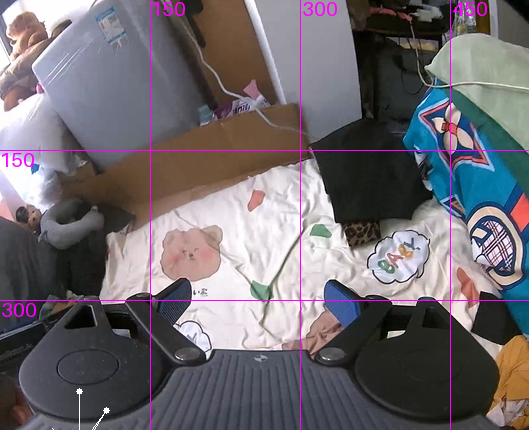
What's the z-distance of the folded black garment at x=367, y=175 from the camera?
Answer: About 55.2 cm.
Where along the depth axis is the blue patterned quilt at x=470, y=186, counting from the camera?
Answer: About 35.9 cm.
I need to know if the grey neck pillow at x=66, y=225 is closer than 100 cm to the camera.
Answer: Yes.
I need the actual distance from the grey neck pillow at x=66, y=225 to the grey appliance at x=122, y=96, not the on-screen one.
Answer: About 49.7 cm.
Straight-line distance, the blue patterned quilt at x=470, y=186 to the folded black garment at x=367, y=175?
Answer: About 25.6 cm.
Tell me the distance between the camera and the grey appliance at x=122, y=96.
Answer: About 62.7 cm.
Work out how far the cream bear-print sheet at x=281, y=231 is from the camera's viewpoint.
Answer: About 63.8 cm.
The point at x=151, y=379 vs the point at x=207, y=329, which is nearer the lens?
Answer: The point at x=151, y=379.
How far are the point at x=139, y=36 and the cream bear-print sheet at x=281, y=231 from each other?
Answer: About 72.2 cm.
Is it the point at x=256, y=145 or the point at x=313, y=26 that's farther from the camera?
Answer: The point at x=256, y=145.
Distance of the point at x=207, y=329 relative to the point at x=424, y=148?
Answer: About 66.6 cm.
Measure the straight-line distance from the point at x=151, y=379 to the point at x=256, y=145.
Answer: About 75.7 cm.
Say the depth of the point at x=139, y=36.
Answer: About 50.0 cm.
